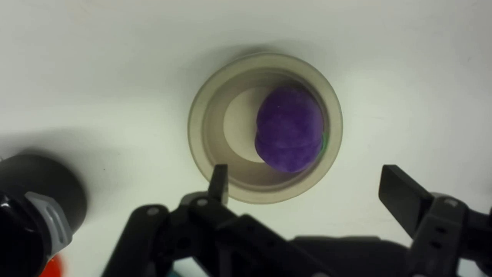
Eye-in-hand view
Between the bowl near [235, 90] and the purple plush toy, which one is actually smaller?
The purple plush toy.
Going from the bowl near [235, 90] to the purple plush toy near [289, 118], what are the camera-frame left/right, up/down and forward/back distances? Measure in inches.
Right 2.0 inches, down 1.2 inches and back 1.5 inches.
